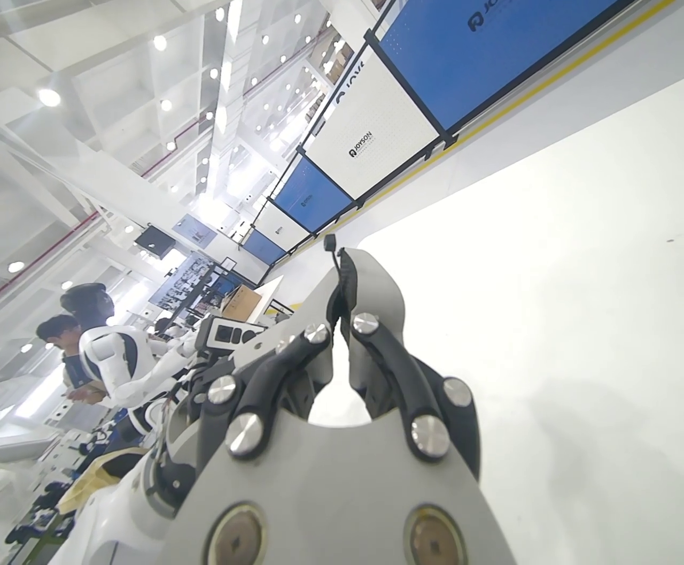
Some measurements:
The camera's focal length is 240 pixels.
Operator: What's the 3D distance pixel (223, 398) to pixel (512, 111)?
Robot: 2.47 m
Operator: How far is pixel (210, 151) from where the picture was taken?
Robot: 5.01 m
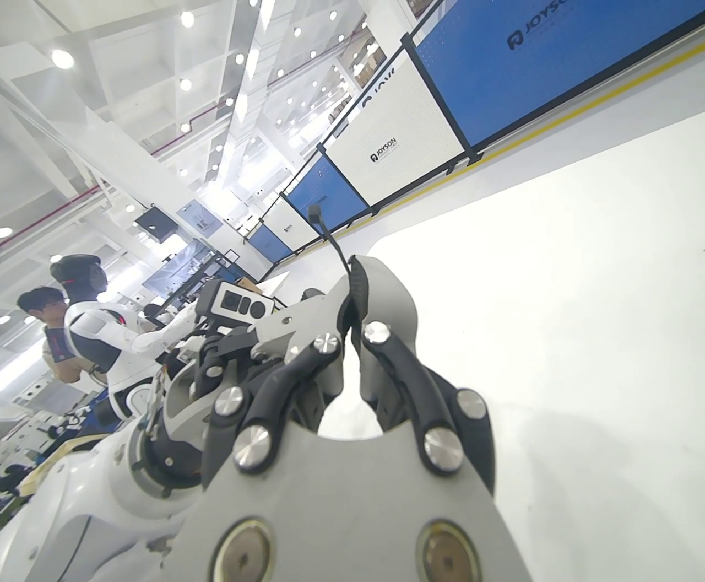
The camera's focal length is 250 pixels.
Operator: What's the 3D distance pixel (608, 18) to the white table at pixel (551, 275)?
Robot: 2.22 m
Operator: How far is pixel (208, 154) from where the picture was taken?
Robot: 4.89 m
